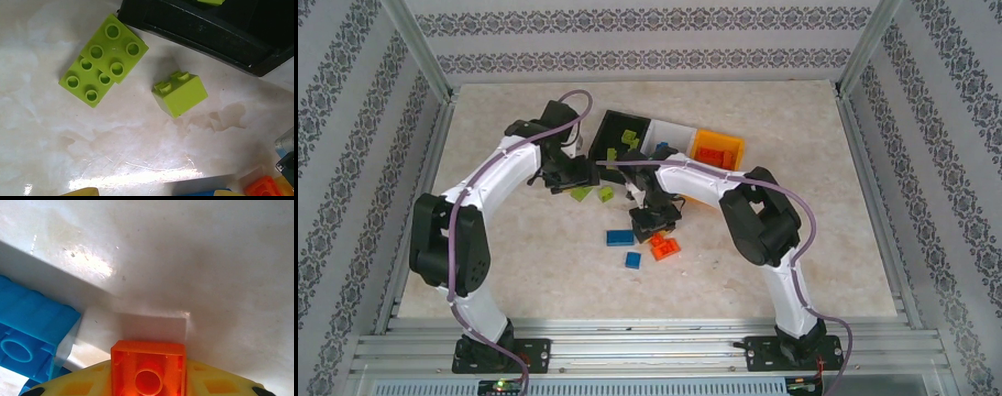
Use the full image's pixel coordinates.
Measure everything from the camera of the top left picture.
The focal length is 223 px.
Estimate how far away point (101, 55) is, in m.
0.14
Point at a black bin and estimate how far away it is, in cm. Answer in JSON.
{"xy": [192, 32], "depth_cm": 14.6}
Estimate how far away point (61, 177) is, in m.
0.19
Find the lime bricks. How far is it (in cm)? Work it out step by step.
Location: (103, 58)
Edges: (83, 46), (123, 78)
Apparent span = √((123 − 83)² + (78 − 46)²) = 51 px
Actual span ≈ 3.1 cm
Distance = focal length × actual span / apparent span = 223 × 3.1 / 51 = 13.6 cm
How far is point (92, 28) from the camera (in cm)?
16.3
